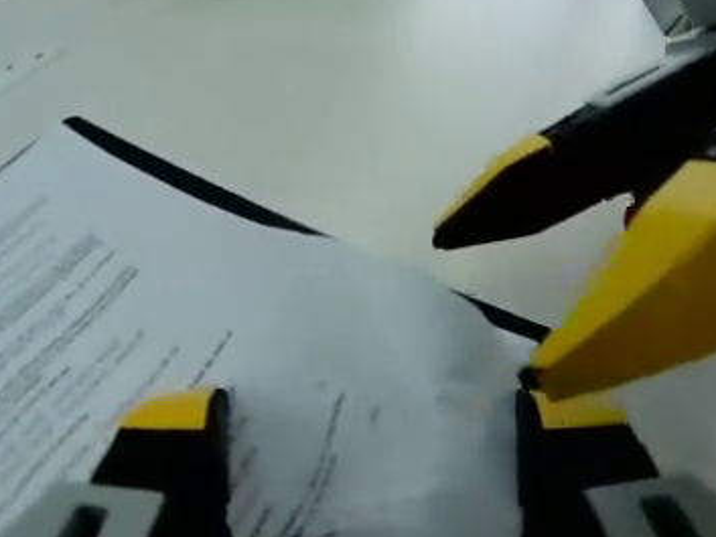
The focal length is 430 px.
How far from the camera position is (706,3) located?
0.087 m

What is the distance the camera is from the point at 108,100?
24.2 centimetres

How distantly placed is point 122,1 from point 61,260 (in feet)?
1.344

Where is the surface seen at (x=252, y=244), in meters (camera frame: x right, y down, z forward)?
(-0.042, -0.009, 0.167)

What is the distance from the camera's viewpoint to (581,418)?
92 millimetres

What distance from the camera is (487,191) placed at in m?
0.125

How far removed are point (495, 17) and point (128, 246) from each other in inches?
16.55

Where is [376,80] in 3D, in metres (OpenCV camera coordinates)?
(0.012, -0.128, 0.271)

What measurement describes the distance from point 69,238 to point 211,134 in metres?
0.102

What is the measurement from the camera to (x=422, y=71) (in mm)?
285

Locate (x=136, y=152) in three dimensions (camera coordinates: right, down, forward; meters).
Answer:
(-0.124, -0.060, 0.209)

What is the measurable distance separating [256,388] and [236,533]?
0.048 meters

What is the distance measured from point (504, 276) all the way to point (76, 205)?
7.94 inches

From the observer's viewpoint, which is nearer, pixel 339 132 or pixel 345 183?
pixel 345 183

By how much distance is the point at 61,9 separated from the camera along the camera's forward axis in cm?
37.7

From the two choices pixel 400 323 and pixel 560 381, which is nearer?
pixel 560 381

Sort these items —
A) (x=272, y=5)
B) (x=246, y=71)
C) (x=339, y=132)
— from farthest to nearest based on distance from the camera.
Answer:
(x=272, y=5) > (x=246, y=71) > (x=339, y=132)

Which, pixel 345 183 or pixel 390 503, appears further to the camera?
pixel 345 183

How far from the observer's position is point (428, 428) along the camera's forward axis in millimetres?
125

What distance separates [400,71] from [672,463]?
0.949 feet

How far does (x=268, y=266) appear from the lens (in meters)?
0.160

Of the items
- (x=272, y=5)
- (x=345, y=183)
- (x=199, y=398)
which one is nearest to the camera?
(x=199, y=398)

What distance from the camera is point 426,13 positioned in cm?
36.9
